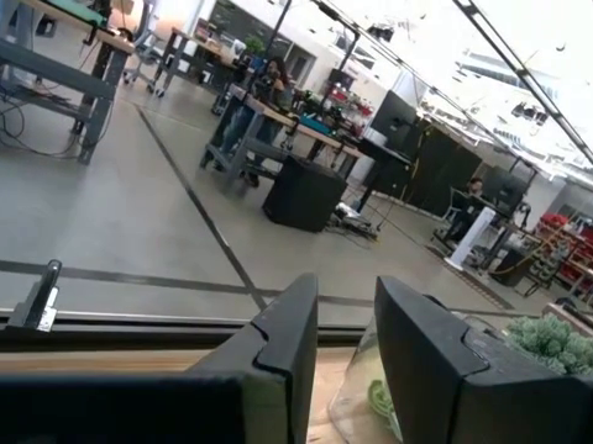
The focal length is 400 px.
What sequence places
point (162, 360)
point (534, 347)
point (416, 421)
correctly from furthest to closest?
point (534, 347) → point (162, 360) → point (416, 421)

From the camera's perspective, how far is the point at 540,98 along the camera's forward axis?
4.165m

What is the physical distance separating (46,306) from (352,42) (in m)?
4.533

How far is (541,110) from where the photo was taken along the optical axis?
436.8 centimetres

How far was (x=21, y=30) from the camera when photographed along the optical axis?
2638 millimetres

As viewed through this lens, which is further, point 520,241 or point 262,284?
point 520,241

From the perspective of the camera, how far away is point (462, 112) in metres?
4.639

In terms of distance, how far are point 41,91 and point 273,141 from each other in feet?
5.614

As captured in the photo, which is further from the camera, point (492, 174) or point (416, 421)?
point (492, 174)

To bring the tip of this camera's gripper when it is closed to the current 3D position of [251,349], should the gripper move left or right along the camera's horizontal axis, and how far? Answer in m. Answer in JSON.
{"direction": "left", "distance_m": 0.023}

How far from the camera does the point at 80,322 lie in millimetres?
335

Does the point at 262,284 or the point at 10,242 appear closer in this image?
the point at 10,242

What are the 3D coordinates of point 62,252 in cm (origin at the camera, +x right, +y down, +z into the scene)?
(-102.8, 13.4, 180.2)

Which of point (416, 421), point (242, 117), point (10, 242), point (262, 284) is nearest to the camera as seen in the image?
point (416, 421)

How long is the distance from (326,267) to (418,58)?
2.948 meters

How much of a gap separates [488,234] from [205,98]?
355.0 cm

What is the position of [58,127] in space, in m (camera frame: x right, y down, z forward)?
(-1.740, -0.692, 3.008)

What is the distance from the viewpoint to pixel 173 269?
2.073m

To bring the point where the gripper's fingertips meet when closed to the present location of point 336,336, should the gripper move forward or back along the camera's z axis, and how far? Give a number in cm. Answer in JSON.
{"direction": "forward", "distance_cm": 37.7}

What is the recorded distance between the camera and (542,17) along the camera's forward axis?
366.5cm

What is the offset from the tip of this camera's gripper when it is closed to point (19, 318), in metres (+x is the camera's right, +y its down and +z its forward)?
(-0.223, 0.052, 0.197)

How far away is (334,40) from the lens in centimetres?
437.1

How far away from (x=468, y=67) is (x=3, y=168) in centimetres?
451.0

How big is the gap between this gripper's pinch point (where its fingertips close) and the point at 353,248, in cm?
341.1

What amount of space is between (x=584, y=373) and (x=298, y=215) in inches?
117.95

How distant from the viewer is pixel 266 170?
3.711m

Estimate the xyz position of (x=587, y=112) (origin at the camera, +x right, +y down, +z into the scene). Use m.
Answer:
(3.116, -1.172, 4.097)
